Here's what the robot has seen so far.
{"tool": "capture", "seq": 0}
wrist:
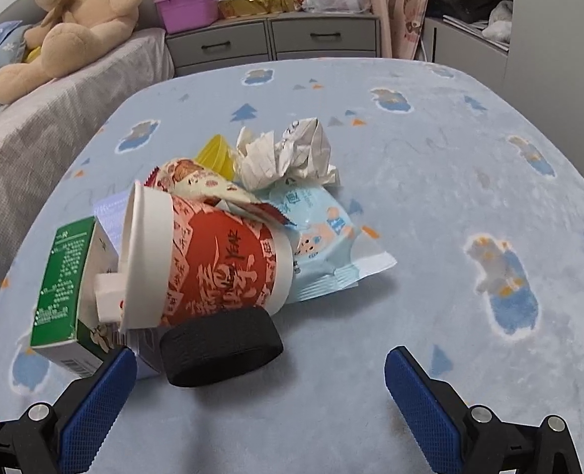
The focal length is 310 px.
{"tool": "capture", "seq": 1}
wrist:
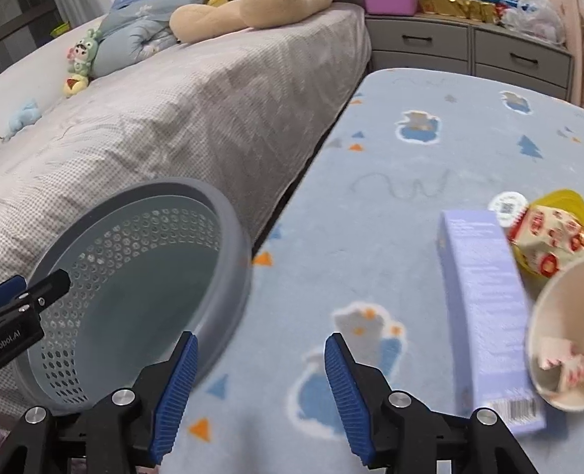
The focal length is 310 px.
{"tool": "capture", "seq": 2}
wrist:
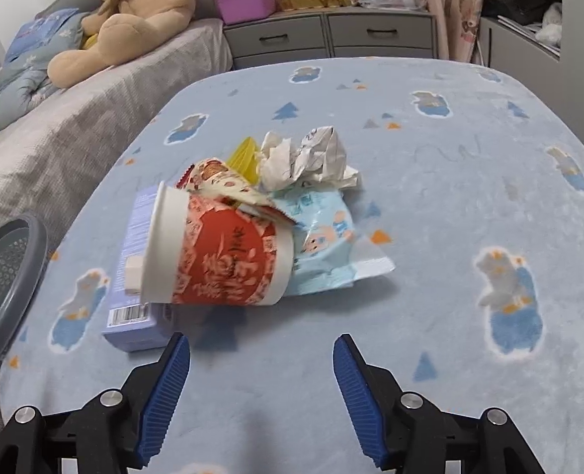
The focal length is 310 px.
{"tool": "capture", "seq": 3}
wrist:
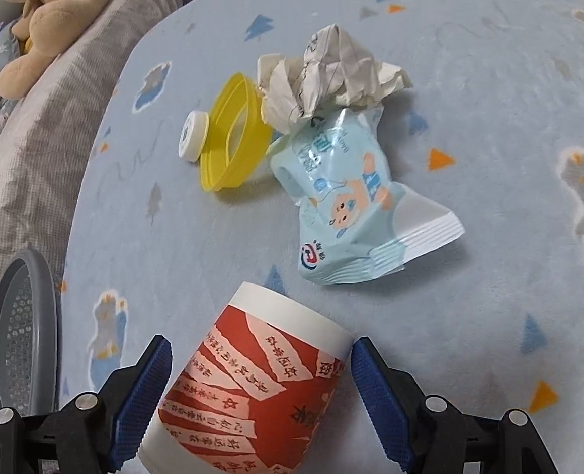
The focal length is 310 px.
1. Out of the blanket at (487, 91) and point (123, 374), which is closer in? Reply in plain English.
Looking at the blanket at (487, 91) and point (123, 374), what sits nearer the lens is point (123, 374).
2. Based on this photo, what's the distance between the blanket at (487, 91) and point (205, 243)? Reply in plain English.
The estimated distance from point (205, 243) to the blanket at (487, 91) is 0.211 metres.
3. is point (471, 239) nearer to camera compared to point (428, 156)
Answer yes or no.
yes
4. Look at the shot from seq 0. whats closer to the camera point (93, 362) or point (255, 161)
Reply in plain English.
From the camera's viewpoint, the closer of point (93, 362) and point (255, 161) is point (93, 362).
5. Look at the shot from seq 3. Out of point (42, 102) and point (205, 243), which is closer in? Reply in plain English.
Comparing point (42, 102) with point (205, 243), the nearer to the camera is point (205, 243).
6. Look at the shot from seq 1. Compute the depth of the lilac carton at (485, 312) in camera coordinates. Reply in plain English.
The range from the camera to the lilac carton at (485, 312) is 0.143 metres.
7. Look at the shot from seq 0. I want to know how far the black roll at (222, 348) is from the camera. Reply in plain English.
The estimated depth of the black roll at (222, 348) from the camera is 0.120 metres.
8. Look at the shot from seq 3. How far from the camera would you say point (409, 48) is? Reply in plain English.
In camera coordinates, point (409, 48) has a depth of 0.189 metres.
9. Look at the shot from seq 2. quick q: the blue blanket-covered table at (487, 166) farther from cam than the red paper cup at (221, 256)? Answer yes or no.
yes
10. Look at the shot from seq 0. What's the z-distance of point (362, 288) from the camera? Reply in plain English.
Point (362, 288) has a depth from the camera of 0.187 metres.
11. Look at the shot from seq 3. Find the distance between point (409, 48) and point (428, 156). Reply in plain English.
The segment joining point (409, 48) and point (428, 156) has a length of 0.104 metres.
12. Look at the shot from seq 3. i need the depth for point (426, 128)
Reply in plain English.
The distance between the lens and point (426, 128) is 0.162 metres.
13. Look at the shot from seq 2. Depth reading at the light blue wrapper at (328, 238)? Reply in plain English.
The distance from the camera to the light blue wrapper at (328, 238) comes out to 0.188 metres.
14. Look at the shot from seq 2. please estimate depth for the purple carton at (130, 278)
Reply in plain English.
The purple carton at (130, 278) has a depth from the camera of 0.159 metres.
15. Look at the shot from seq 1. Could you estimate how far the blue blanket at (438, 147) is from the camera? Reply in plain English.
The blue blanket at (438, 147) lies at roughly 0.305 metres from the camera.
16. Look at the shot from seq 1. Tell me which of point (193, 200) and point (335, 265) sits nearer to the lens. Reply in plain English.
Looking at point (193, 200) and point (335, 265), the camera sits closer to point (335, 265).
